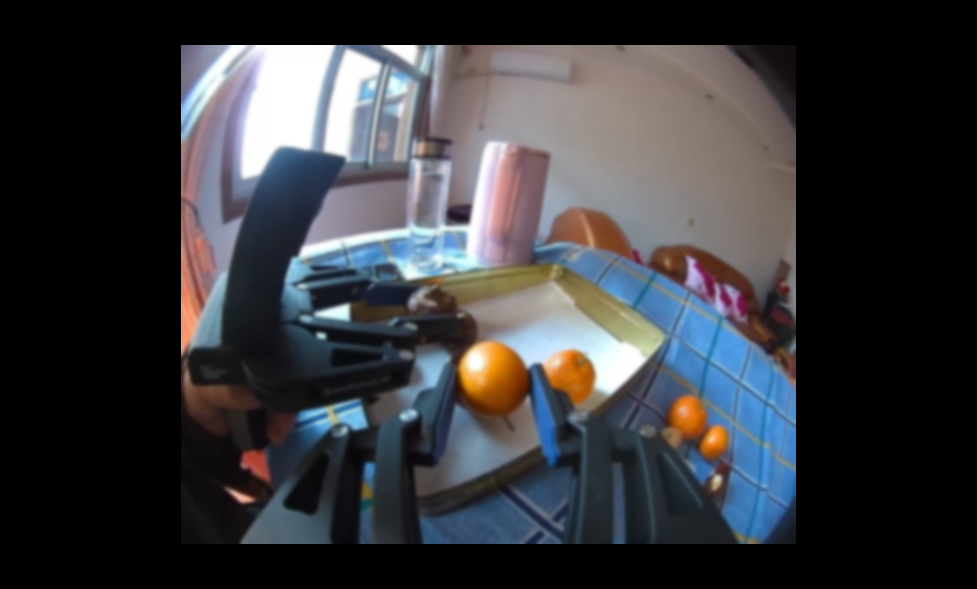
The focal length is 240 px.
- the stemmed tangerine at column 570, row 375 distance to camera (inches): 7
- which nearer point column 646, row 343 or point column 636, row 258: point column 646, row 343
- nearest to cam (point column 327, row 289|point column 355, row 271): point column 327, row 289
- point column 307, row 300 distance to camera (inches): 4
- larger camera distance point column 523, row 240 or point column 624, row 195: point column 624, row 195
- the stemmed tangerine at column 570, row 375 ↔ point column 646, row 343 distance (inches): 6
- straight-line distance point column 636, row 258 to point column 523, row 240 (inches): 68
